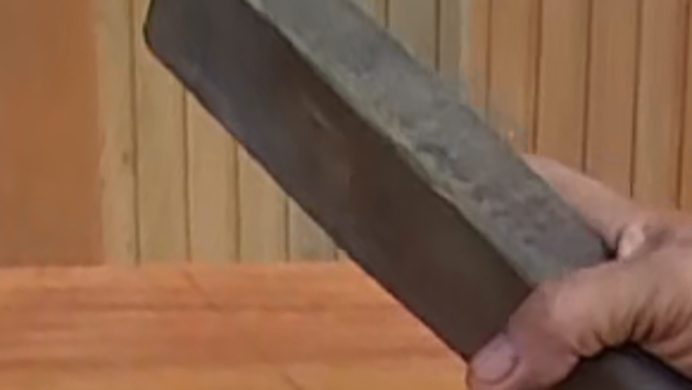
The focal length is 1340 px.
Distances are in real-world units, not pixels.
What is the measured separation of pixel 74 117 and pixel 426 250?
2.386 ft

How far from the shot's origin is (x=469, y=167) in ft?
1.392

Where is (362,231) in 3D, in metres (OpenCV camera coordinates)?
(0.006, 0.012, 0.446)

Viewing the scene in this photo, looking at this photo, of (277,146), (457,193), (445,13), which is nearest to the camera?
(457,193)

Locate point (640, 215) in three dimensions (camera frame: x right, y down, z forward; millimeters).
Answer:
(94, 6, 422)

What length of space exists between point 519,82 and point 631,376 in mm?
812

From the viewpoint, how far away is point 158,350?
0.609 metres

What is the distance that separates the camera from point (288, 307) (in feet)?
2.078

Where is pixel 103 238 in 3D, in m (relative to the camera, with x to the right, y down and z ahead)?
(-0.202, 0.037, 1.135)

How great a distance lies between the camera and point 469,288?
41.8 centimetres

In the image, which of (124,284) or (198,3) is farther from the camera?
(124,284)

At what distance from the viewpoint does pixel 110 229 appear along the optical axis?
3.709 ft

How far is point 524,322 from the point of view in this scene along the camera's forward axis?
0.391 metres

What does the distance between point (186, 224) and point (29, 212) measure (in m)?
0.133

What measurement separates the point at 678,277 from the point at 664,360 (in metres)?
0.026

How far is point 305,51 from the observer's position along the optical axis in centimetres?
44.1

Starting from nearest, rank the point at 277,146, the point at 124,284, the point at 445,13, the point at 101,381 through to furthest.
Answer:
the point at 277,146 < the point at 101,381 < the point at 124,284 < the point at 445,13

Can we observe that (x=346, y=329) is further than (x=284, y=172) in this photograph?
Yes

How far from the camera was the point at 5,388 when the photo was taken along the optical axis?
58.6 cm

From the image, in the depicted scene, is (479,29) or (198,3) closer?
(198,3)

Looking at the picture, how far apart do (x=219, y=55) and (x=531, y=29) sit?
2.274ft

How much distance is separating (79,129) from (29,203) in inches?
3.08

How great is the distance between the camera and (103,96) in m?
1.098
